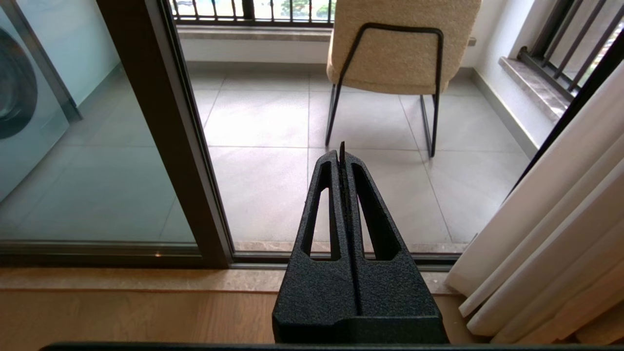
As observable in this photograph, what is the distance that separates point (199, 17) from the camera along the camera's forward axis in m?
2.206

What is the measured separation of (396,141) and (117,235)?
4.662 ft

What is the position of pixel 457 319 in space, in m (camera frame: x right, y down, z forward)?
(0.488, 0.459, 1.056)

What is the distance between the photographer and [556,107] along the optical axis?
1.528 meters

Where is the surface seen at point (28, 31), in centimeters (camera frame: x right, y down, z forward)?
(-51.1, -27.3, 56.5)

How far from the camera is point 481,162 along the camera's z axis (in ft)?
5.559

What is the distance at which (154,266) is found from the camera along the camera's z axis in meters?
1.151

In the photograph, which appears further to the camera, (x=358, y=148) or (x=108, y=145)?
(x=358, y=148)

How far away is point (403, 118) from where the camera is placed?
198.8cm

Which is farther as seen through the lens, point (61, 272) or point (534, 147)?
point (534, 147)

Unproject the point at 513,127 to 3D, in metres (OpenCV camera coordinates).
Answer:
(1.191, -0.324, 1.858)

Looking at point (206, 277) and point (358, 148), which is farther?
point (358, 148)

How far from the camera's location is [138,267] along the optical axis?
3.784 feet

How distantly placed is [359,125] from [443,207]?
0.728 m

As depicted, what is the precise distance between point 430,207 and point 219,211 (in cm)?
94.9

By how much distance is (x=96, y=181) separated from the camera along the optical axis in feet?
2.848

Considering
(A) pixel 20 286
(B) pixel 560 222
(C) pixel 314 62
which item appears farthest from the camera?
(C) pixel 314 62

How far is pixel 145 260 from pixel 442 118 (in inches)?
70.34

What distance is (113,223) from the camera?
1.012 meters

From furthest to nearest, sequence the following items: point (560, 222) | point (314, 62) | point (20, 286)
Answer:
point (314, 62)
point (20, 286)
point (560, 222)

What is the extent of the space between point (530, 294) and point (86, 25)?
1.113m

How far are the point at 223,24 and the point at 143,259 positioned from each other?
1766mm

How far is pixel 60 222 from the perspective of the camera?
3.308 ft
